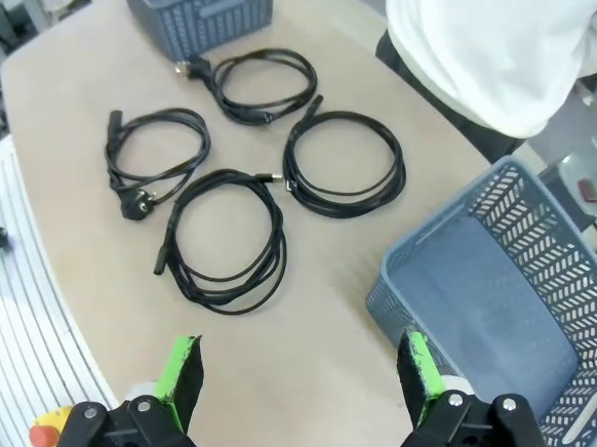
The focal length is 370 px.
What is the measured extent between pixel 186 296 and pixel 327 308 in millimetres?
165

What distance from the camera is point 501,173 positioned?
15.05 inches

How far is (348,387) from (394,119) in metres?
0.381

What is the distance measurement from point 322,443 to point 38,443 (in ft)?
1.306

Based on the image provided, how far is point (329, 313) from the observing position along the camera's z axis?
0.416m

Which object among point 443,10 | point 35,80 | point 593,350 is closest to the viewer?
point 593,350

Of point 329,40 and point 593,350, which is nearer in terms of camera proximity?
point 593,350

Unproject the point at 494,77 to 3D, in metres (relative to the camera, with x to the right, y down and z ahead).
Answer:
(0.283, -0.215, 0.458)

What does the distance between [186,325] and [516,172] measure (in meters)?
0.416

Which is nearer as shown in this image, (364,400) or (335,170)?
(364,400)

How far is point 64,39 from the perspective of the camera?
1.997ft

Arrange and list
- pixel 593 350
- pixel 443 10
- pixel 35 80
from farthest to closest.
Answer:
pixel 35 80
pixel 443 10
pixel 593 350

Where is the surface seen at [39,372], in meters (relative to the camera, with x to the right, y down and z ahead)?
(-0.449, 0.251, 0.491)

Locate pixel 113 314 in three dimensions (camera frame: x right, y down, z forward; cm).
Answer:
(-22.6, 10.8, 40.4)

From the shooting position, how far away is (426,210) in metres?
0.473

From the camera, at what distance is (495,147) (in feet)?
1.836

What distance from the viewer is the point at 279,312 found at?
414mm

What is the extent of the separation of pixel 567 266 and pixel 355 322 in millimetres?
268

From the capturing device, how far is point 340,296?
0.424m

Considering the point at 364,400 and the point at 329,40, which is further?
the point at 329,40

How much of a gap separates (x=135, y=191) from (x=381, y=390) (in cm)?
37.8

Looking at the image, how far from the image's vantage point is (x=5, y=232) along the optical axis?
568 mm

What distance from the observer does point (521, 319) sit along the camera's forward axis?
1.344ft
